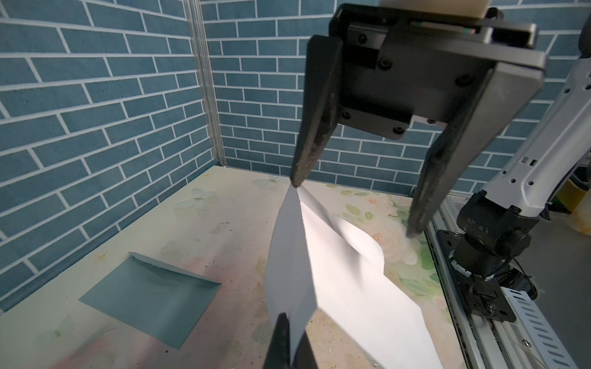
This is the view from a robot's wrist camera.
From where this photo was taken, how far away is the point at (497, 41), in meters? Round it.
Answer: 0.10 meters.
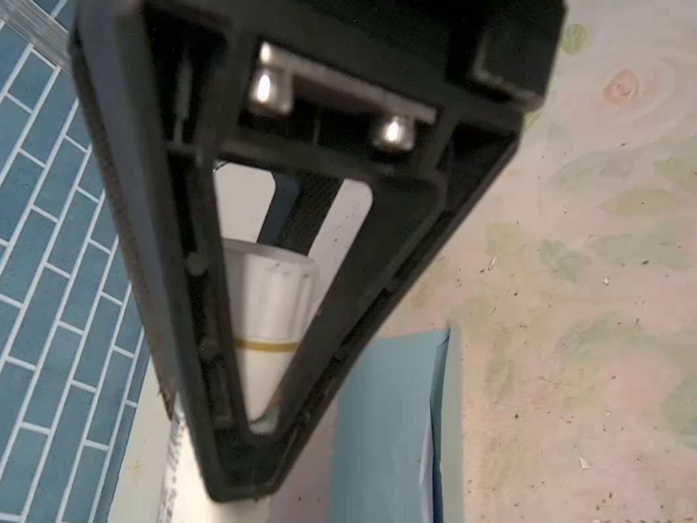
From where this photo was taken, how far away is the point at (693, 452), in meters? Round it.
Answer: 0.26 meters.
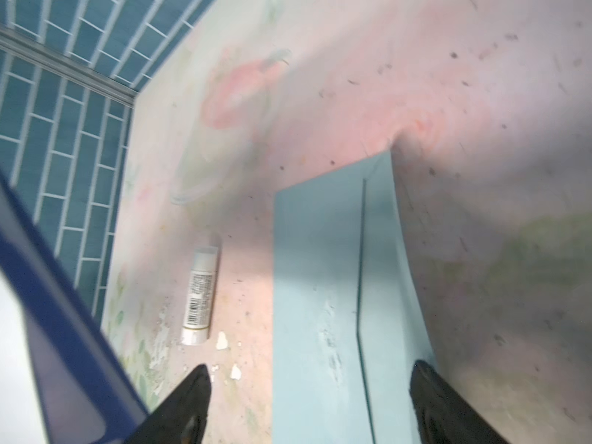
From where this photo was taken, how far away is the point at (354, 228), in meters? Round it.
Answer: 0.17 meters.
